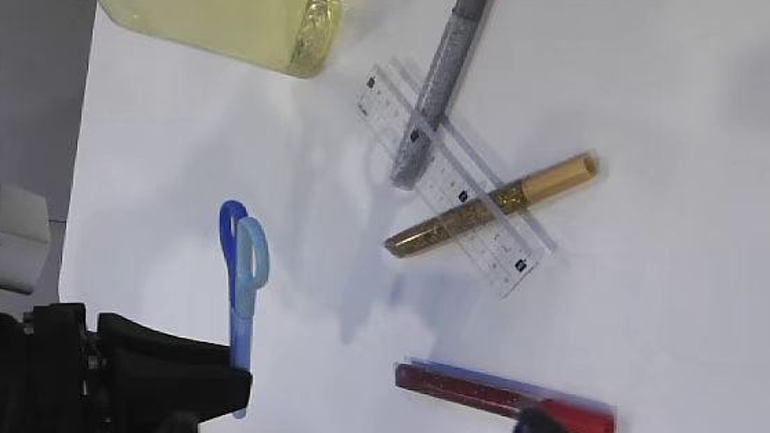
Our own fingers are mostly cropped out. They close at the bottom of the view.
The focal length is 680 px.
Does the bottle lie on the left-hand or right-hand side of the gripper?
Left
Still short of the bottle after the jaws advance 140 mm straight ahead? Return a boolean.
True
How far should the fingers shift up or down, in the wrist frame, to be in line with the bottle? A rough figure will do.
Up by 47 mm
